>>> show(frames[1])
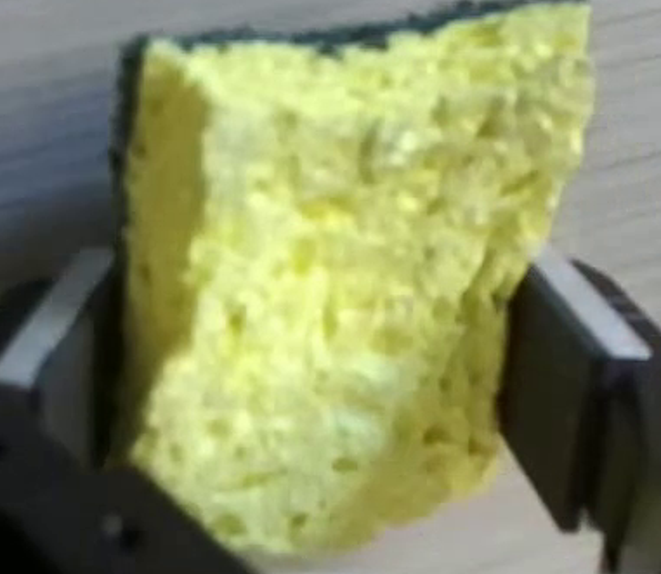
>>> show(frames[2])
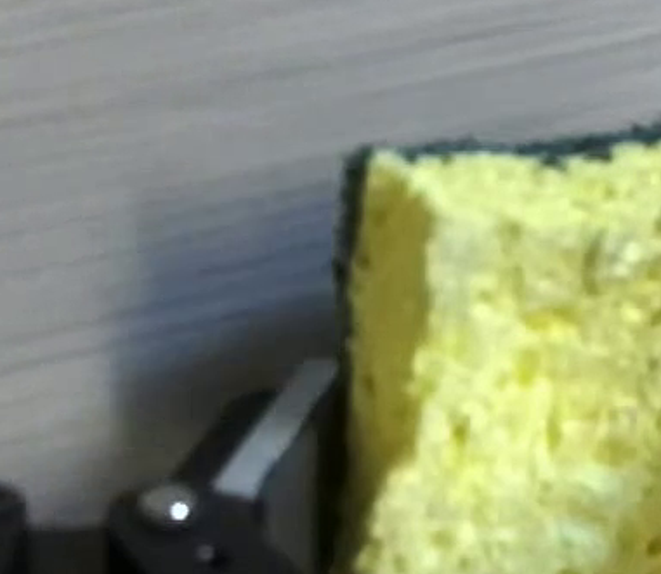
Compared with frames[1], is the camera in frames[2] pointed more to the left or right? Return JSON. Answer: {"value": "left"}
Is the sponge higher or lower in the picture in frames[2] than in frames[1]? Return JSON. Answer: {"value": "lower"}
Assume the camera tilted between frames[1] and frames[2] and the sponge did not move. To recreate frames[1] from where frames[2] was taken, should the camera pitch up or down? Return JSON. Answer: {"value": "down"}
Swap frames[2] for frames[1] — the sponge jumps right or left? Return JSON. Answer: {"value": "left"}
